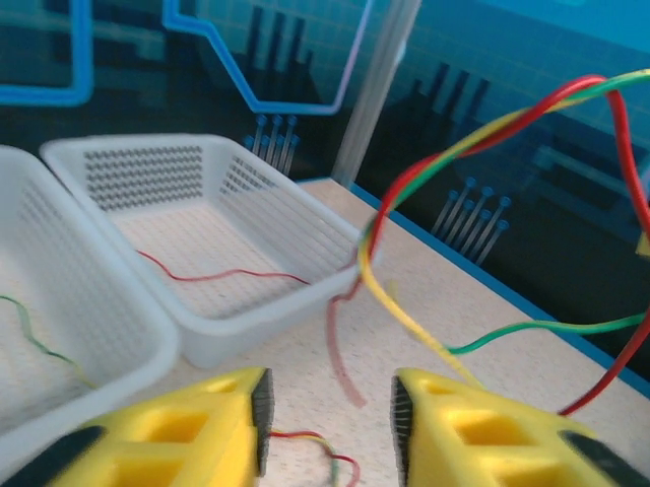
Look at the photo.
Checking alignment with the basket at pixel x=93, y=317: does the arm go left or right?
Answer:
left
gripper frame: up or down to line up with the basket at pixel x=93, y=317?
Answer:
down
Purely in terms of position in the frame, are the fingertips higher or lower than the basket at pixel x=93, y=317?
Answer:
lower
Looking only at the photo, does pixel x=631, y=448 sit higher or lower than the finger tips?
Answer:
lower
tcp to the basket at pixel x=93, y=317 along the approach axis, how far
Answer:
about 8.0 in
